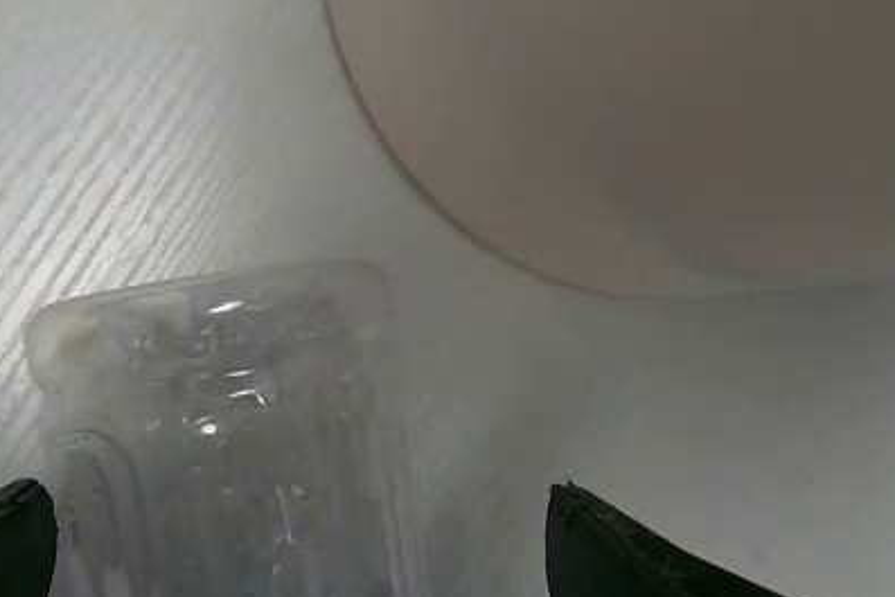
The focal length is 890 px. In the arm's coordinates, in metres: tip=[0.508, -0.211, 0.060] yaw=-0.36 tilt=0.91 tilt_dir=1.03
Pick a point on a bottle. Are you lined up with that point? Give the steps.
Bottle: at (244, 553)
Spot straight below the gripper: (260, 481)
Error right in the image ≈ -0.004 m
Error up in the image ≈ -0.015 m
Image right, in the arm's axes = (cos(yaw), sin(yaw)) = (cos(-0.36), sin(-0.36)) = (0.936, -0.352)
Image up, in the arm's axes = (-sin(yaw), cos(yaw)) = (0.352, 0.936)
Move = error right · image right + error up · image up = -0.004 · (0.936, -0.352) + (-0.015) · (0.352, 0.936) = (-0.009, -0.013) m
Target = tip + move = (0.508, -0.211) + (-0.009, -0.013) = (0.499, -0.224) m
Length of the move = √((-0.009)² + (-0.013)²) = 0.016 m
Lined up (within 0.02 m)? 0.016 < 0.02, so yes
